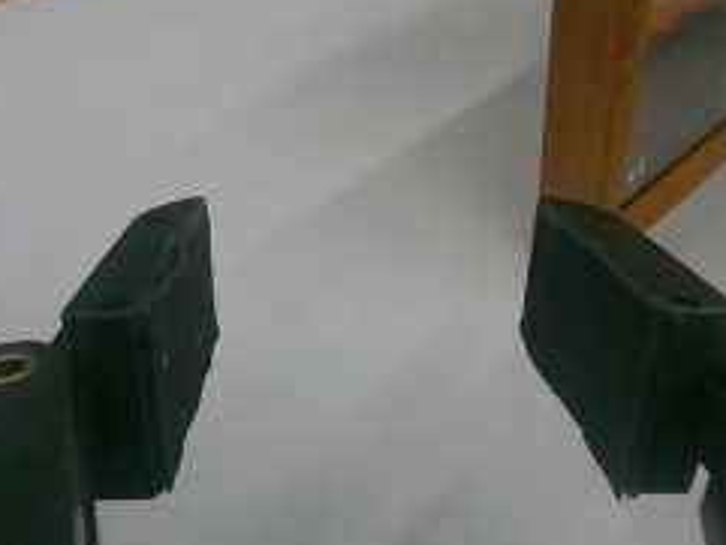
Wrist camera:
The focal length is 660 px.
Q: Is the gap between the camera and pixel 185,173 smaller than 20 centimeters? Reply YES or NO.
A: NO
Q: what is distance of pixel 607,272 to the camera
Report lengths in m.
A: 0.089
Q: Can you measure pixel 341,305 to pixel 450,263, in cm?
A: 3.9
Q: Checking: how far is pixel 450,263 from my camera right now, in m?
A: 0.211
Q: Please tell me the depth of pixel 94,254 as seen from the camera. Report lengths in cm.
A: 20.7
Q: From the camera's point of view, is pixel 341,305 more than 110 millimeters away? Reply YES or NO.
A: YES
